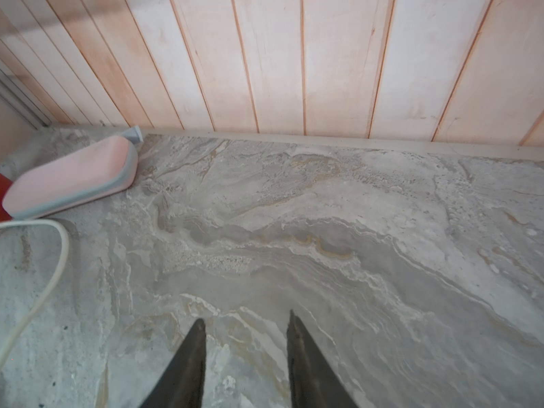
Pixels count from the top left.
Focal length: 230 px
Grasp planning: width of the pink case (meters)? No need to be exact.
Close to 0.07 meters.

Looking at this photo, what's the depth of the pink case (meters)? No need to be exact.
Its depth is about 0.29 meters.

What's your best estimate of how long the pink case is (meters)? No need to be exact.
Roughly 0.18 meters at its longest.

